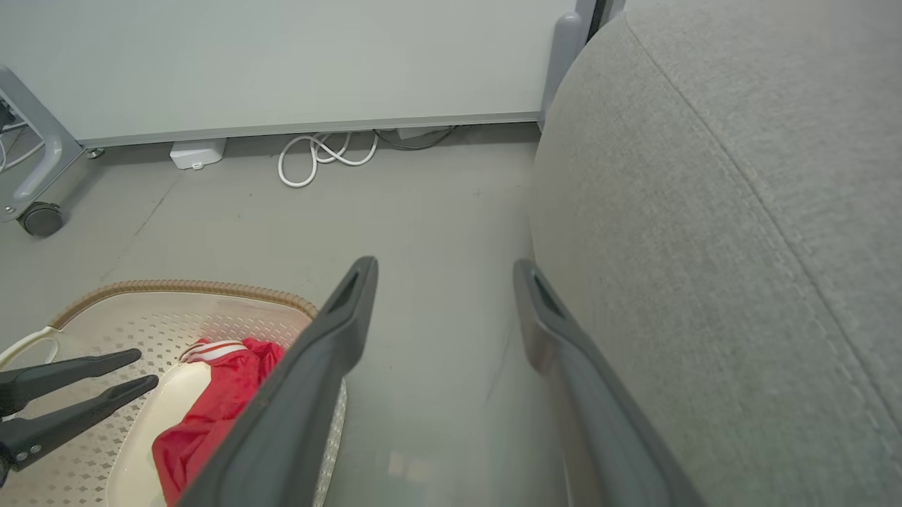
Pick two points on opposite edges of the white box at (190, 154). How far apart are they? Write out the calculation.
Real size ≈ 10.1 cm
Edge pixels: (170, 156), (223, 153)
Apparent size = √((223 - 170)² + (156 - 153)²) = 53 px
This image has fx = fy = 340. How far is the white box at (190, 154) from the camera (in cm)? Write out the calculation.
Depth = focal length × real size / apparent size = 340 × 10.1 / 53 = 64.8 cm
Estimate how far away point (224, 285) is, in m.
0.33
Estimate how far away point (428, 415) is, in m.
0.40
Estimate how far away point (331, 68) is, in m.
0.56
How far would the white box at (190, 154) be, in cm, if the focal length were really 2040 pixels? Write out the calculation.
Depth = focal length × real size / apparent size = 2040 × 10.1 / 53 = 388.8 cm
